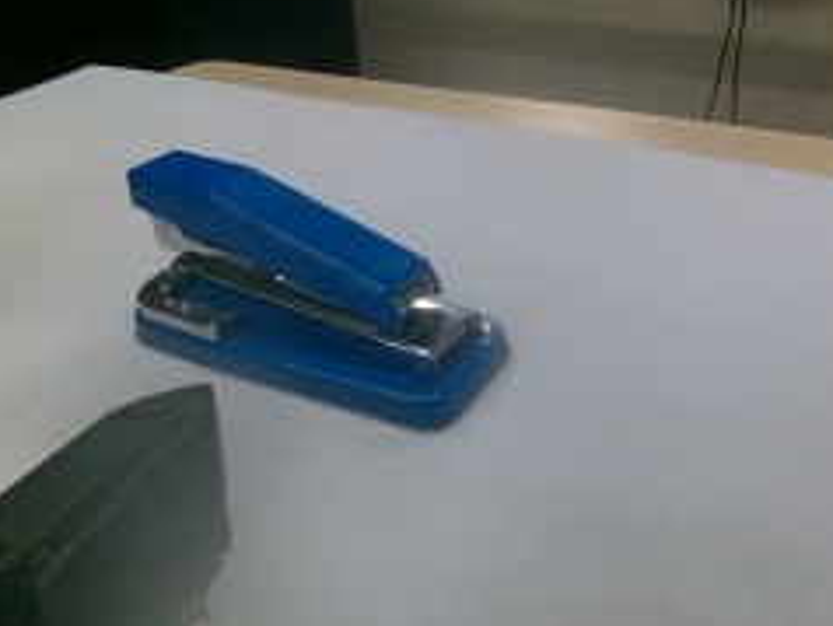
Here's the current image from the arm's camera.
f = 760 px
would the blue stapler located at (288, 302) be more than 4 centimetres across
yes
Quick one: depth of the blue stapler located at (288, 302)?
The camera is separated from the blue stapler located at (288, 302) by 24.5 centimetres.
